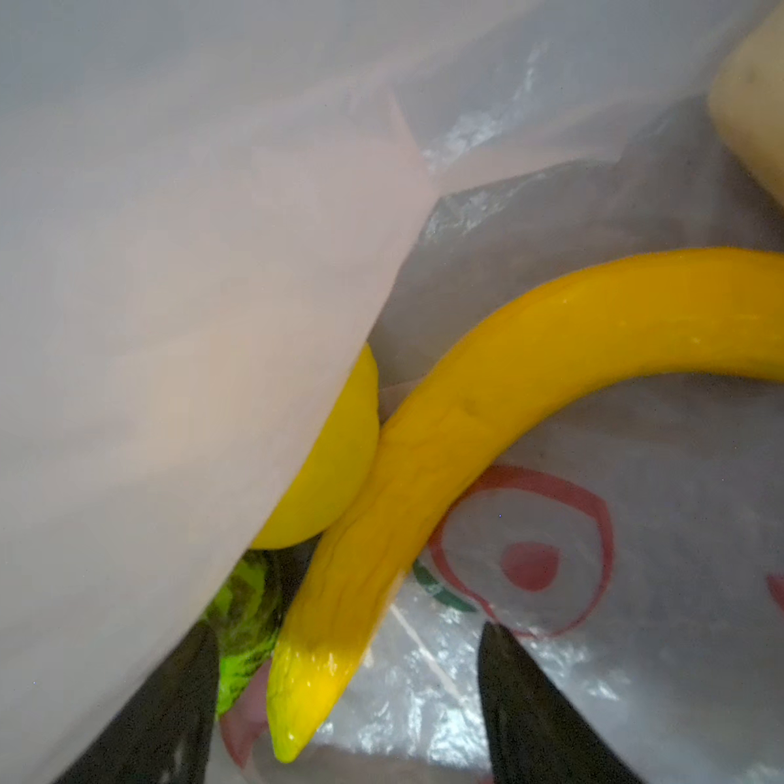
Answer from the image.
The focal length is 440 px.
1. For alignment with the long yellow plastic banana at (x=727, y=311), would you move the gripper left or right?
right
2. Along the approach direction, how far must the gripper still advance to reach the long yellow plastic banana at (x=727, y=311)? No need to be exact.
approx. 3 cm
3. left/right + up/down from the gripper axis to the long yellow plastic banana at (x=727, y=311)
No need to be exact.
9 cm right, 6 cm up
